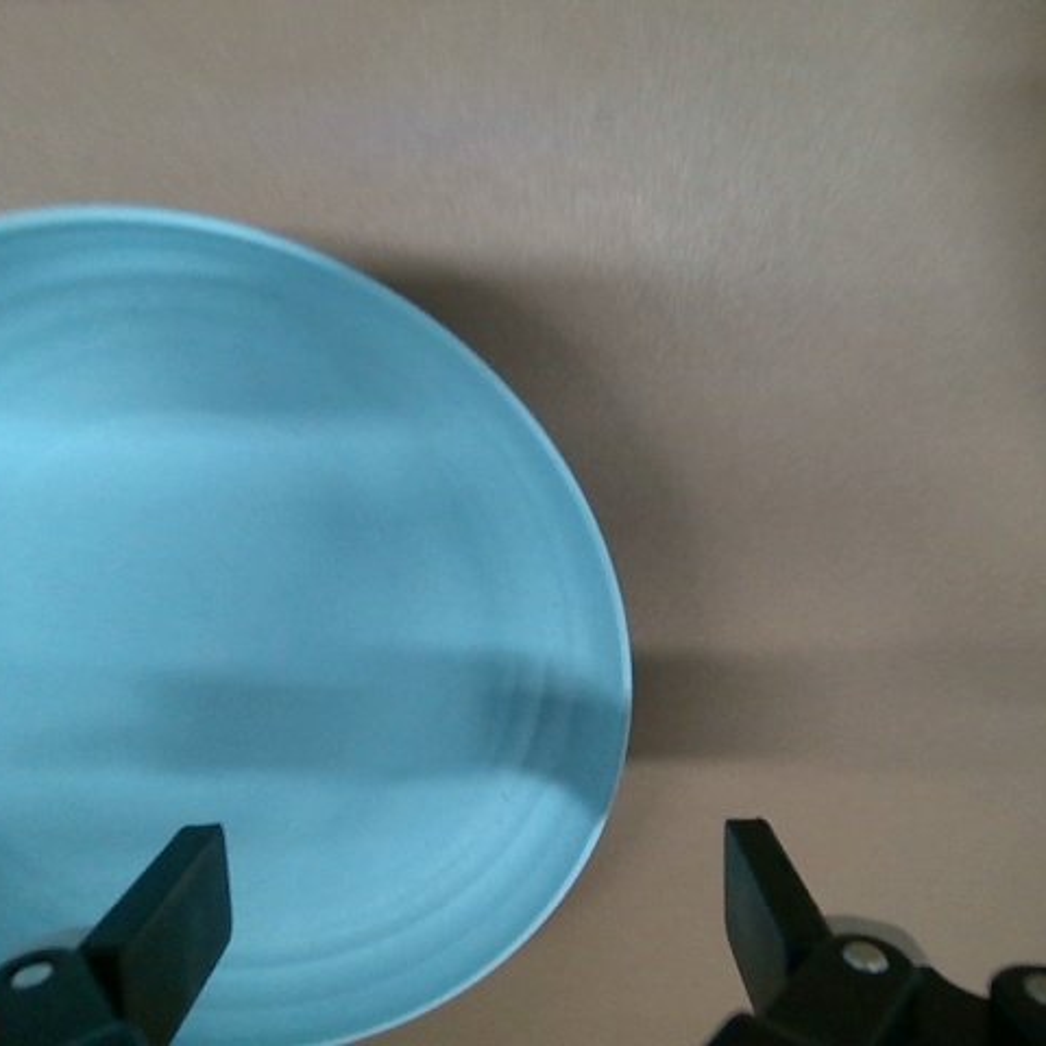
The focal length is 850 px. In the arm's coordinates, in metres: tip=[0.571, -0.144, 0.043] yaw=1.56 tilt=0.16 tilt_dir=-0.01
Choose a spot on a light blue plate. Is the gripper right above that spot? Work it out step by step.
Light blue plate: at (203, 539)
Where the gripper would land: (488, 717)
Offset right in the image ≈ -0.066 m
Offset up in the image ≈ 0.046 m
Image right, in the arm's axes = (cos(yaw), sin(yaw)) = (cos(1.56), sin(1.56)) = (0.011, 1.000)
Image up, in the arm's axes = (-sin(yaw), cos(yaw)) = (-1.000, 0.011)
Move = offset right × image right + offset up × image up = -0.066 × (0.011, 1.000) + 0.046 × (-1.000, 0.011) = (-0.047, -0.065) m
Goal = tip + move = (0.571, -0.144) + (-0.047, -0.065) = (0.524, -0.209) m
Length of the move = √((-0.047)² + (-0.065)²) = 0.080 m
Lined up (within 0.02 m)? 0.080 ≥ 0.02, so no
